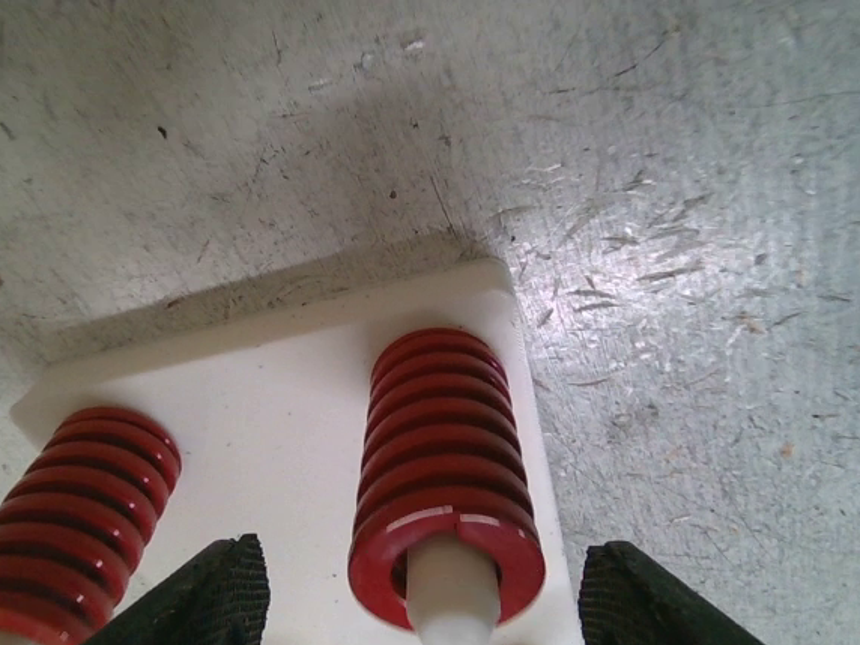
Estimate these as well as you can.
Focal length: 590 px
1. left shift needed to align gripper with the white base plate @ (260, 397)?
Yes
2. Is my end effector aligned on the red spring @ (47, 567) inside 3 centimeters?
No
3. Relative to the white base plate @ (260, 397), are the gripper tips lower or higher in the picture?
Lower
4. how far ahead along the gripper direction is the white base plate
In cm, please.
4
